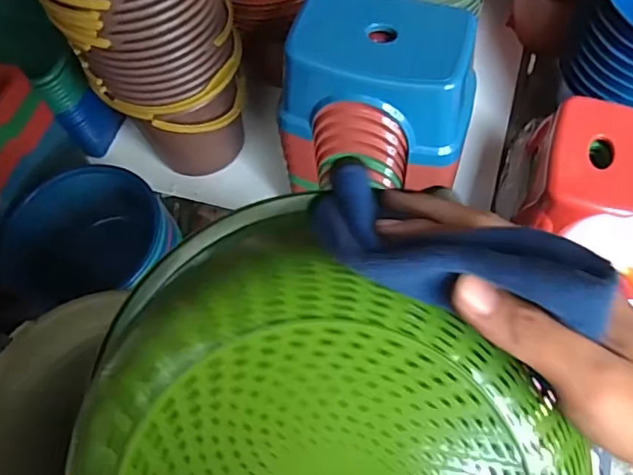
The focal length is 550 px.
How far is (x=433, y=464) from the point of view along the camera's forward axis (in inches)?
9.59

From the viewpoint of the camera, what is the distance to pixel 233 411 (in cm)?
25.2

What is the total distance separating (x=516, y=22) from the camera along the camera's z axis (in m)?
1.25

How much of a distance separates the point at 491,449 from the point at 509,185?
827mm

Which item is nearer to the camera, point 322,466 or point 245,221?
point 322,466

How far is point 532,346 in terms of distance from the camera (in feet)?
0.69

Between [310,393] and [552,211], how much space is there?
71.4cm

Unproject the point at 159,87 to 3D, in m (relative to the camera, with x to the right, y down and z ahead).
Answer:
(-0.264, -0.252, 0.944)

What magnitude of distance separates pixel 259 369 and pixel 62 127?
931 millimetres

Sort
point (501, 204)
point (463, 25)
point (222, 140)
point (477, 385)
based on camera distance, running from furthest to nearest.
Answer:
point (222, 140)
point (501, 204)
point (463, 25)
point (477, 385)

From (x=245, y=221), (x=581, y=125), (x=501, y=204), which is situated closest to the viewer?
(x=245, y=221)

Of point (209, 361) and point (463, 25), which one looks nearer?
point (209, 361)

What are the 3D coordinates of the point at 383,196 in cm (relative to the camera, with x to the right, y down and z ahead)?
(3.5, -2.1, 28.6)

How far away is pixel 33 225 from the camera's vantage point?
0.94 meters

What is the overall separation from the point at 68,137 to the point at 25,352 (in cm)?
59.6

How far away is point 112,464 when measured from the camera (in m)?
0.25

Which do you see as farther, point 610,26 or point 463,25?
point 610,26

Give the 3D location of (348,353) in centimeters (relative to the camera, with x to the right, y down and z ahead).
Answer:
(1.4, 5.2, 24.7)

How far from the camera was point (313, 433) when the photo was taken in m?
0.25

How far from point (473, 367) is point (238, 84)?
0.92 meters

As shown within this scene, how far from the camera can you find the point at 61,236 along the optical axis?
97.1cm

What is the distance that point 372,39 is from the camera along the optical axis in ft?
2.51

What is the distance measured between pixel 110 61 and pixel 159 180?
0.32m
